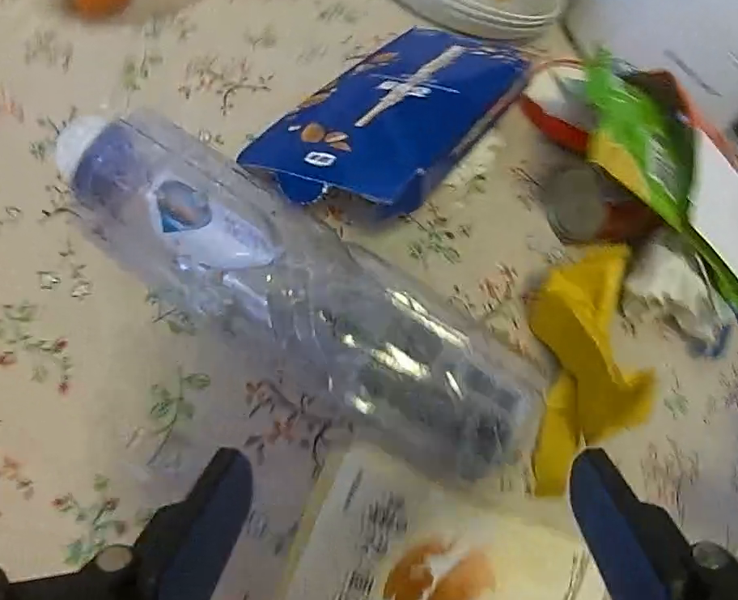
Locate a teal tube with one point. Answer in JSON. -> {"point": null}
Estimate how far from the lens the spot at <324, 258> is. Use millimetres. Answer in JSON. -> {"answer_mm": 175}
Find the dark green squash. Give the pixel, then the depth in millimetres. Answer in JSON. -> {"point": null, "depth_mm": null}
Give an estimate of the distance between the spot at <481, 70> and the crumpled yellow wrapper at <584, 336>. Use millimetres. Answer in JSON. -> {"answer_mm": 162}
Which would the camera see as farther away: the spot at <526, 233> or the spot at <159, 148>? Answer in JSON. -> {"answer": "spot at <526, 233>"}
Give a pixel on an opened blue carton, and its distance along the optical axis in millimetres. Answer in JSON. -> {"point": [389, 117], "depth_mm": 228}
